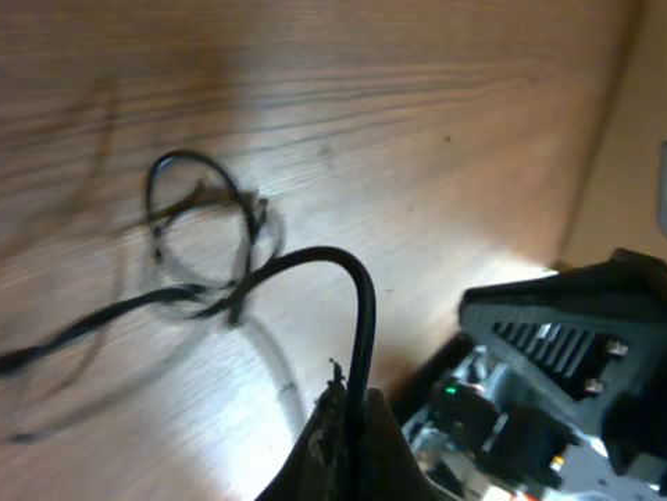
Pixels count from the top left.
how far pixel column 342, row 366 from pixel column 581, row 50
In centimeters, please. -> They're about 46.4cm apart.
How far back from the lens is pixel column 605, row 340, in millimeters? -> Maybe 176mm.
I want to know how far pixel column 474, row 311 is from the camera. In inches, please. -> It's about 7.5in away.
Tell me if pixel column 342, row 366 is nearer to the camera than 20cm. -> No.
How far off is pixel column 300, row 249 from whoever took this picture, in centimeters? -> 26.6cm or so.
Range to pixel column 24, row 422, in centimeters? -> It's roughly 18.8cm from the lens.
